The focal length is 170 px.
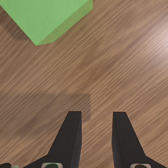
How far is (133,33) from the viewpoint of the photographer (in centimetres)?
12.1

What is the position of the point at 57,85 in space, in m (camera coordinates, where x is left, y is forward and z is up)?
(0.020, 0.135, -0.001)

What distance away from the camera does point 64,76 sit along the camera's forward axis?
0.132m

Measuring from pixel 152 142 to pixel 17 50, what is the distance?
0.134m

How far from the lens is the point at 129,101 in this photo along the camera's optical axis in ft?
0.445

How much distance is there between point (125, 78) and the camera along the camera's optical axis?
130mm

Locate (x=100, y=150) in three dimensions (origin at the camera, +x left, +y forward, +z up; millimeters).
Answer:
(-14, 150, -60)

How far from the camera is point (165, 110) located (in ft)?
0.447

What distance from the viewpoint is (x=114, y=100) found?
13.6 centimetres

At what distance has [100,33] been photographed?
122 mm

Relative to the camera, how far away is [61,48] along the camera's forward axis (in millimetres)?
126

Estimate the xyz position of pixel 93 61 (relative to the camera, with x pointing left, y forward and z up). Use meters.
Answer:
(-0.007, 0.128, 0.017)

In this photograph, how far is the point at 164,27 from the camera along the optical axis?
0.388 feet
